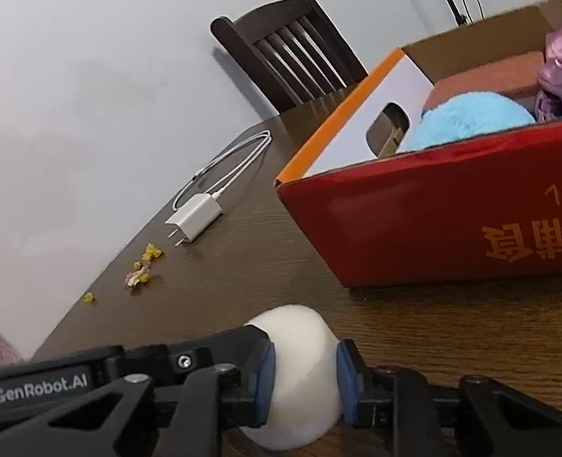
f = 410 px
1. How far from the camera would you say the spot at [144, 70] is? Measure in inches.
27.2 inches.
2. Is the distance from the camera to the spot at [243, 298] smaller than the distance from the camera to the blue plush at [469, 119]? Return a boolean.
false
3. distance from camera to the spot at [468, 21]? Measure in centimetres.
The camera is 143.4 centimetres from the spot at [468, 21].
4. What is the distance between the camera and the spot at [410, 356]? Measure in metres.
The spot at [410, 356] sits about 0.156 metres away.
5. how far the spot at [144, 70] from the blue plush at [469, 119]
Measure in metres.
They're about 0.648 metres apart.
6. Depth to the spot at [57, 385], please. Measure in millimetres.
106 millimetres.
